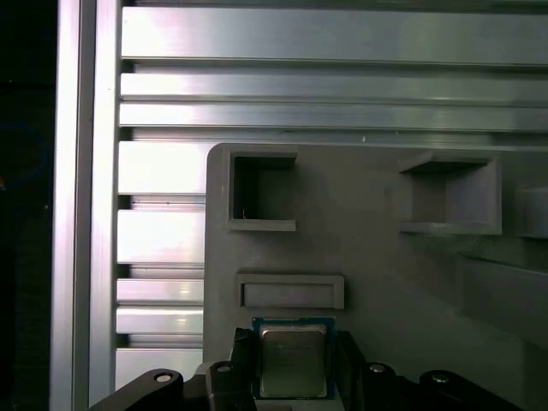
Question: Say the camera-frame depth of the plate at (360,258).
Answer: About 189mm.

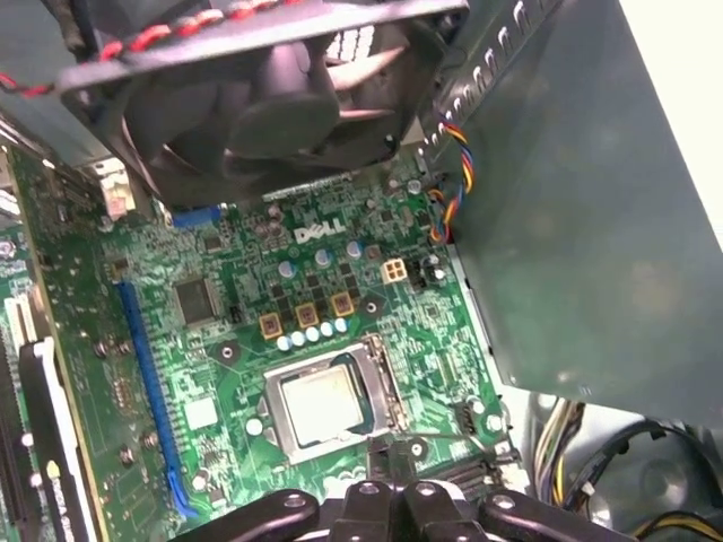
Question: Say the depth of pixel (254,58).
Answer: About 116mm.

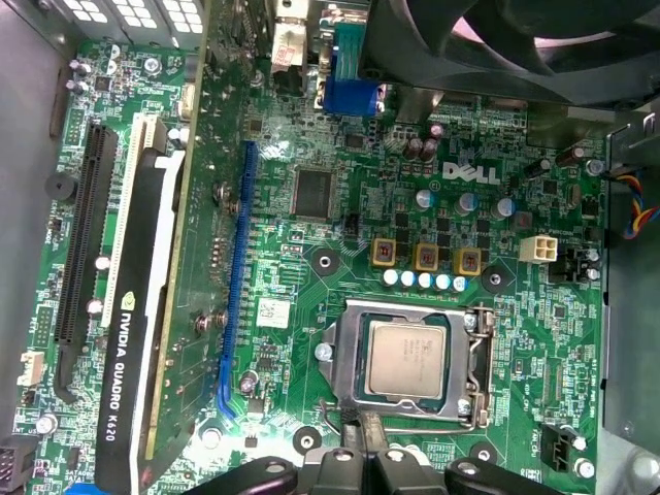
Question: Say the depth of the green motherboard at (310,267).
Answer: About 176mm.

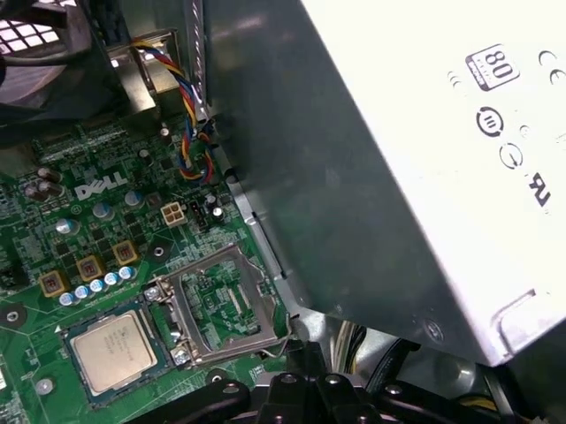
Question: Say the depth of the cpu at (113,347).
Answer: About 173mm.

